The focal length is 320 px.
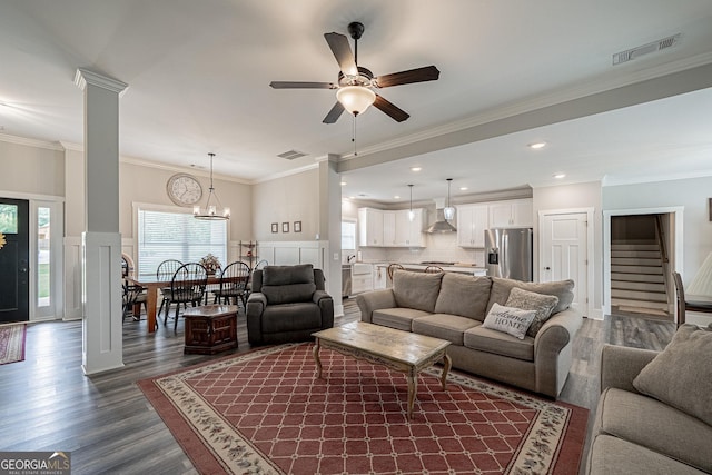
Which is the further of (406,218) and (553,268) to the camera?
(406,218)

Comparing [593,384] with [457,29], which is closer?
[457,29]

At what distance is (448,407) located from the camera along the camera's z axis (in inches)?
98.0

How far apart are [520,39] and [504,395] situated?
2879 mm

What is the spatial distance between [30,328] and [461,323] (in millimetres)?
6030

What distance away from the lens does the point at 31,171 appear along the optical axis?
502 cm

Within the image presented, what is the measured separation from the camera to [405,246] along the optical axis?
9.02m

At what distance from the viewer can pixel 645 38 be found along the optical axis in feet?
7.81

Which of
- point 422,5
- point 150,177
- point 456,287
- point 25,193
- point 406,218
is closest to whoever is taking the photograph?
point 422,5

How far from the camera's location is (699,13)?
84.0 inches

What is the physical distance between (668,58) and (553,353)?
8.55 ft

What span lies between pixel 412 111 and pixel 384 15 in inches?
62.7

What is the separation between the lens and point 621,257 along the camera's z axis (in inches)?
296

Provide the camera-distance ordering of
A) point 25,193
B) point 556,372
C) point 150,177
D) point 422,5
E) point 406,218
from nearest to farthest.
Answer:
point 422,5 < point 556,372 < point 25,193 < point 150,177 < point 406,218

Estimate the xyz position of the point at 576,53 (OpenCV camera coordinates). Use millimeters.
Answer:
(1801, -1497, 2576)

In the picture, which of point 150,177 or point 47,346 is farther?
point 150,177

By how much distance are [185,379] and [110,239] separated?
61.8 inches

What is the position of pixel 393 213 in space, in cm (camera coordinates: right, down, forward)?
(108, -71, 919)

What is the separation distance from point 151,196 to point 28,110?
238cm

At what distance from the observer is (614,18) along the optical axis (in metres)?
2.18

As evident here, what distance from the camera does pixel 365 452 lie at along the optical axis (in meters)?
1.95

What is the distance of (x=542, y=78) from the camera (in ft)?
9.70

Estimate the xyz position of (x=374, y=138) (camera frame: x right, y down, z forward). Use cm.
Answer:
(27, -146, 466)
